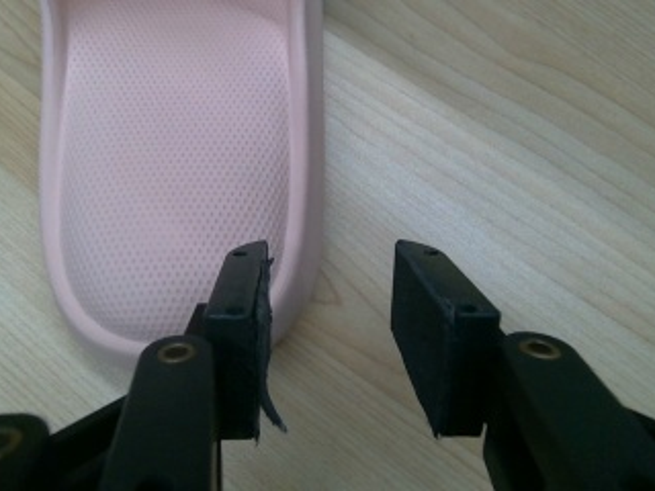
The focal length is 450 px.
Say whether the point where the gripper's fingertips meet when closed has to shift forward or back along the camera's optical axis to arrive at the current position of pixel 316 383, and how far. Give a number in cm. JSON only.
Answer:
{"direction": "forward", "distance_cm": 3.5}

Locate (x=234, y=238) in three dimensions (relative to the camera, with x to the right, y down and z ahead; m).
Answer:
(-0.026, -0.002, 0.124)

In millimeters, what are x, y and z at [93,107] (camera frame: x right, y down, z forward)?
(-71, -42, 130)

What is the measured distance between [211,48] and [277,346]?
99 millimetres

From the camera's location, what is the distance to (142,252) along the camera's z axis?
0.392 ft

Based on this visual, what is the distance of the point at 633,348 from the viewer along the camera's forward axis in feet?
0.53

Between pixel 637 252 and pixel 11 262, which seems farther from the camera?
pixel 637 252

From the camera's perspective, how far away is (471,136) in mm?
172

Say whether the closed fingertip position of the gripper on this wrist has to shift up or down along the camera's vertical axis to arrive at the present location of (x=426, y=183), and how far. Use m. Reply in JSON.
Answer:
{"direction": "up", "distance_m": 0.029}

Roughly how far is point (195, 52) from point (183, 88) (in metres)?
0.01

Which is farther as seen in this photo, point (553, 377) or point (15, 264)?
point (15, 264)

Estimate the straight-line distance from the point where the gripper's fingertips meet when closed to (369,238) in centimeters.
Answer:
5.0

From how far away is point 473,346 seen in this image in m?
0.07

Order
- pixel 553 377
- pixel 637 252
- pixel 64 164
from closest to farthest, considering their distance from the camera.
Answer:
pixel 553 377 < pixel 64 164 < pixel 637 252

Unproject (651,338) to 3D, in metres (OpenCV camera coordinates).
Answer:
(0.112, 0.032, 0.162)

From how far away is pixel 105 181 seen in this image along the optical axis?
124 mm

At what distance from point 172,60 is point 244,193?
0.162ft

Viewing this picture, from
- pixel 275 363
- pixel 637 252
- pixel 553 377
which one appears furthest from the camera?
pixel 637 252

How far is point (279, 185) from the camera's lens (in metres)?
0.13

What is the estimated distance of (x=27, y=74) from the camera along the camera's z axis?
0.528ft

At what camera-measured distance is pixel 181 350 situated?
69 millimetres

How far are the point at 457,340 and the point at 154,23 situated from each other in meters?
0.13

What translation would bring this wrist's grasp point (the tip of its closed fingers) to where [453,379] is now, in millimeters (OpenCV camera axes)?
(20, 16, -37)

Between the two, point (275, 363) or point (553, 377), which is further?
point (275, 363)

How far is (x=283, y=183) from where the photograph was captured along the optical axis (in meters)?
0.13

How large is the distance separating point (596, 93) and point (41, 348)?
225mm

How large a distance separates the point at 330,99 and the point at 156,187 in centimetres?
7.8
